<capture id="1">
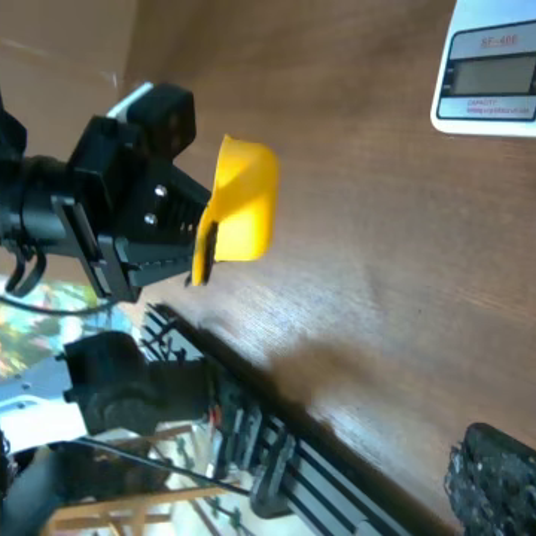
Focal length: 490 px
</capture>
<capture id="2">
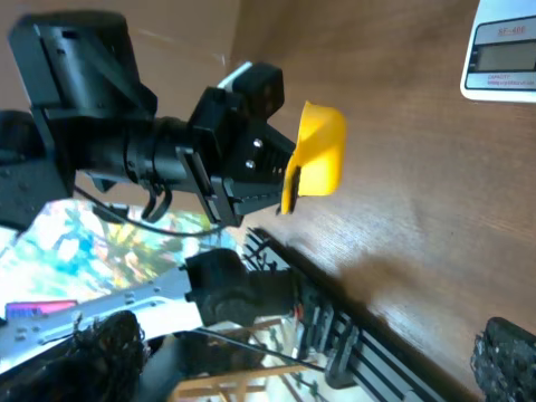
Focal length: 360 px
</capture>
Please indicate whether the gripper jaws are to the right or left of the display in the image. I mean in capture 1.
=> left
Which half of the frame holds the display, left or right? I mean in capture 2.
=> right
